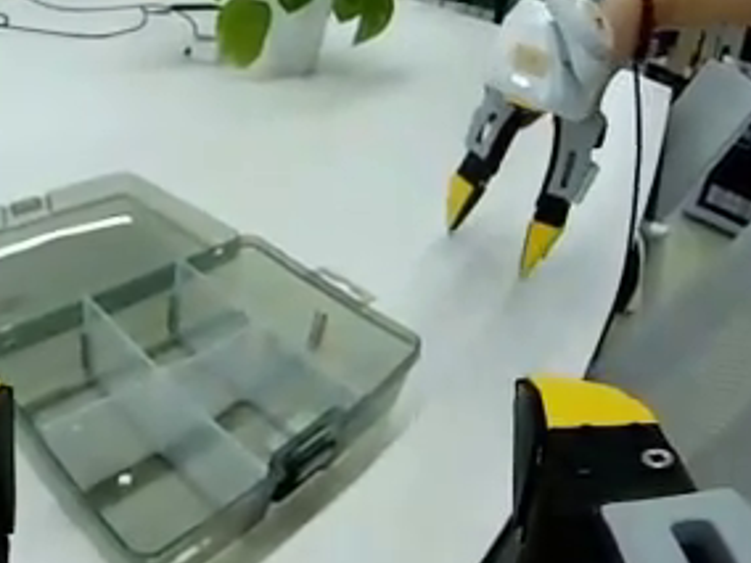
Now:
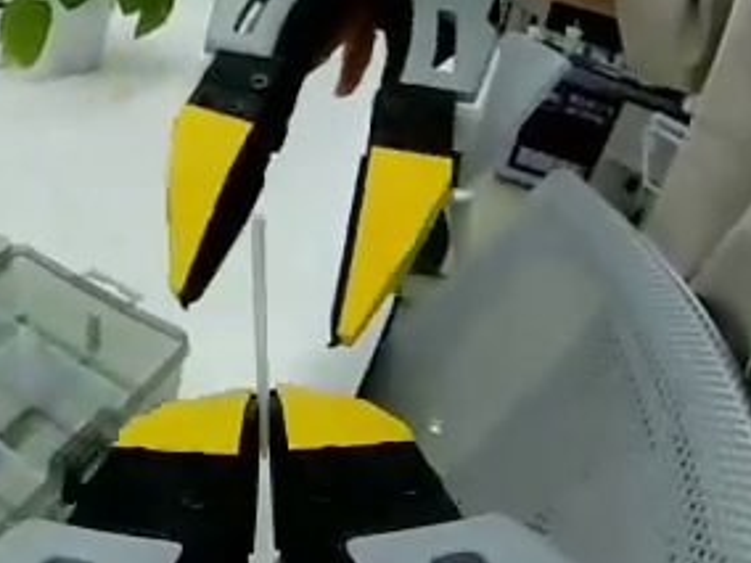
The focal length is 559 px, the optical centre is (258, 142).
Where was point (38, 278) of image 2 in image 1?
[266, 270]
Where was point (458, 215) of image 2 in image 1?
[653, 249]
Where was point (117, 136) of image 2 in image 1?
[336, 139]
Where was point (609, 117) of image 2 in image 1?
out of view
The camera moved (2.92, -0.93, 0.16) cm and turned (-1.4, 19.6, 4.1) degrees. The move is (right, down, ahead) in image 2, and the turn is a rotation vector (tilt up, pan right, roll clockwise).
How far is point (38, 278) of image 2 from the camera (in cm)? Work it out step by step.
In image 1: (266, 270)
Lens distortion: too large to triangulate
Depth ≈ 27.9 cm
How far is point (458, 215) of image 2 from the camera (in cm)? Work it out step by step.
In image 1: (653, 249)
Lens distortion: too large to triangulate
Depth ≈ 115.2 cm
